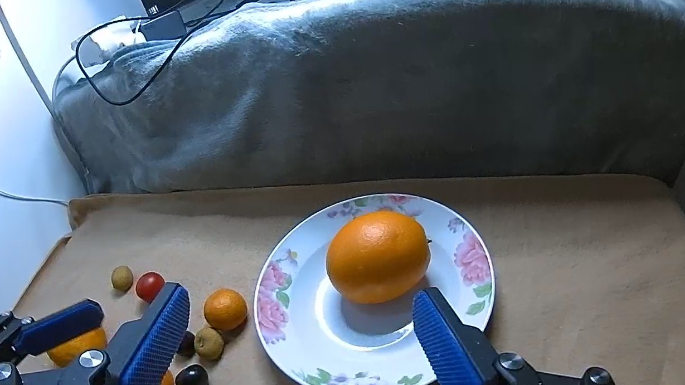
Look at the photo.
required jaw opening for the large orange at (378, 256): 2.9 inches
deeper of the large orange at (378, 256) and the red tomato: The red tomato
